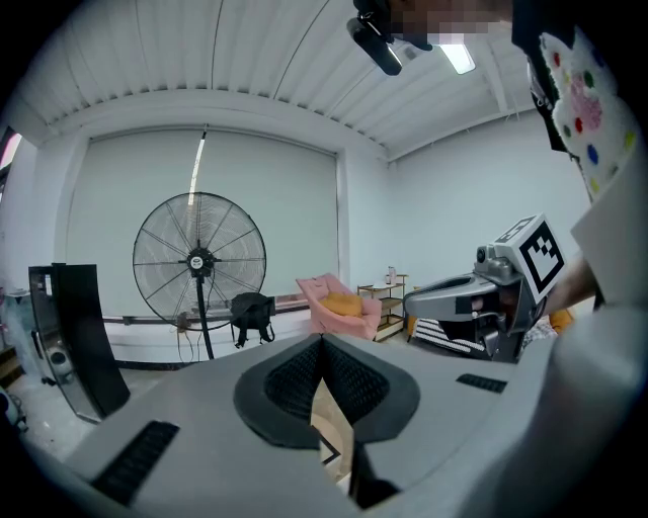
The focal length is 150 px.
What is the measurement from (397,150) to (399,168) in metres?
0.311

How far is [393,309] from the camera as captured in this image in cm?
224.0

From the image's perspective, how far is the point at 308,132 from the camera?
154.6 centimetres

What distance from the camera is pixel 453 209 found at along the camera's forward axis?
1.631 meters

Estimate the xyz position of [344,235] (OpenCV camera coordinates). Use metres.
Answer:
(0.281, -0.324, 1.951)

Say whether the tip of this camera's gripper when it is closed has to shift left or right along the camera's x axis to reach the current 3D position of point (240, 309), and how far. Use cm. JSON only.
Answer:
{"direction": "left", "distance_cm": 51.8}

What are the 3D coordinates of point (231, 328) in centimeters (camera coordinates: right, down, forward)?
(-84.7, 63.2, 122.2)

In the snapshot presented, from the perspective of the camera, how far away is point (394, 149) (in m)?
2.102

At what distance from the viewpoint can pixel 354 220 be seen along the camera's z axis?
1918mm

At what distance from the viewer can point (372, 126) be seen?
5.720 feet

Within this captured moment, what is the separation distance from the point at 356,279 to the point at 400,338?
38.54 inches

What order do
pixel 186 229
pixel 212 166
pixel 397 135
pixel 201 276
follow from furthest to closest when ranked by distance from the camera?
pixel 397 135 → pixel 212 166 → pixel 201 276 → pixel 186 229

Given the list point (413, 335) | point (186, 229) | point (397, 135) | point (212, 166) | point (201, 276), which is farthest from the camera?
point (397, 135)

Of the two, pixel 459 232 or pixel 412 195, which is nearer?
pixel 459 232

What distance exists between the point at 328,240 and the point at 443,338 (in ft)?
5.698

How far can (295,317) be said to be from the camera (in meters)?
1.663

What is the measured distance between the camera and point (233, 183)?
4.562 feet

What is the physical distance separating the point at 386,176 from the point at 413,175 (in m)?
0.449

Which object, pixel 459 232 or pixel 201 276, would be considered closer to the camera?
pixel 201 276

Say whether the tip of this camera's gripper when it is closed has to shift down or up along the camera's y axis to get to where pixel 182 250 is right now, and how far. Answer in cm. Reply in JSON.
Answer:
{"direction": "up", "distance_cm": 10.7}

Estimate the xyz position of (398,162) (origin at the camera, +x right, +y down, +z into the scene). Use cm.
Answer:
(131.0, -170.5, 223.4)

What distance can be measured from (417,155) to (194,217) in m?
2.932

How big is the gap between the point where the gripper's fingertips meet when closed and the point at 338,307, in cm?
124.2

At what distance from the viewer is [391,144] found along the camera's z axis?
206.1 centimetres

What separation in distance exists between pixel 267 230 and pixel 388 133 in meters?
2.275

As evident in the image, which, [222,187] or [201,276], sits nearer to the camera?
[201,276]

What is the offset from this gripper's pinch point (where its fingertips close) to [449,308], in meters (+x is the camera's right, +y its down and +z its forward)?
(0.127, -0.002, 0.023)
